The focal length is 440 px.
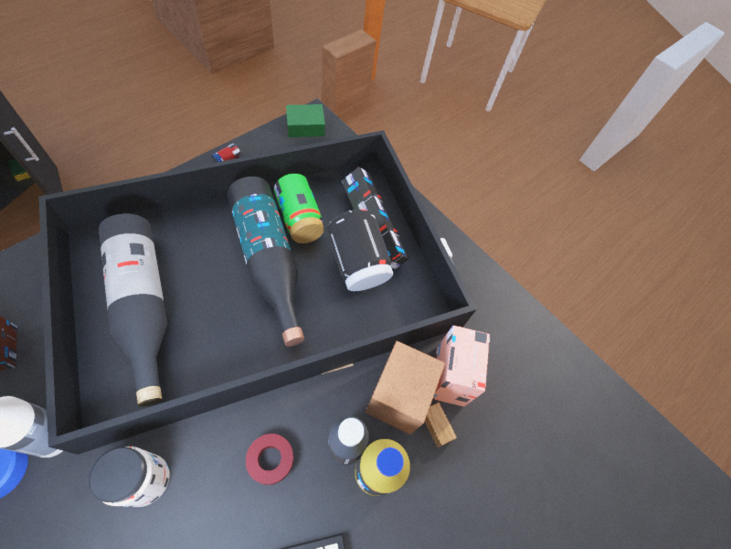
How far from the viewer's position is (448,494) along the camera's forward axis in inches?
24.32

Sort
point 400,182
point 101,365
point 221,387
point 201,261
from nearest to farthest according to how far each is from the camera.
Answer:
point 221,387
point 101,365
point 201,261
point 400,182

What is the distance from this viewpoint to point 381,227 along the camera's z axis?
2.502ft

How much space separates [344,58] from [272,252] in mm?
1498

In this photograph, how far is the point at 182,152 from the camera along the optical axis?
1938 mm

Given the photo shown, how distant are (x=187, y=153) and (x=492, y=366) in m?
1.721

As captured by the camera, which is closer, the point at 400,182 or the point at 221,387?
the point at 221,387

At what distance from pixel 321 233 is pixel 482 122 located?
1750 millimetres

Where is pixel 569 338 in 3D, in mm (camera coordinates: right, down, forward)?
(354, 110, 756)

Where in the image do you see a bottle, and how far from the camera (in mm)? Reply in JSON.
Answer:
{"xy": [382, 468], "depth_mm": 497}

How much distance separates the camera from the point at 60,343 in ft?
2.018

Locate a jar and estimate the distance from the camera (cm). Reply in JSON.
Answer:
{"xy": [359, 250], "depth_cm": 67.9}

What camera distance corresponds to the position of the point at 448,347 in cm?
63.5

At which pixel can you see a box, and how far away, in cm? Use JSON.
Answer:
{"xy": [371, 200], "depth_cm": 78.6}

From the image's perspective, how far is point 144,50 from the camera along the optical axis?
2.236 metres

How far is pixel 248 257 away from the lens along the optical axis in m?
0.701

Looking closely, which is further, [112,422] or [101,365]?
[101,365]

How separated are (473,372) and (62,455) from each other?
57.3cm

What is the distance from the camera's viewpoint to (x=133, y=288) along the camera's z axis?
2.091ft

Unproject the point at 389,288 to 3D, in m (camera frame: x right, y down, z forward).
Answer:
(0.042, 0.025, 0.764)
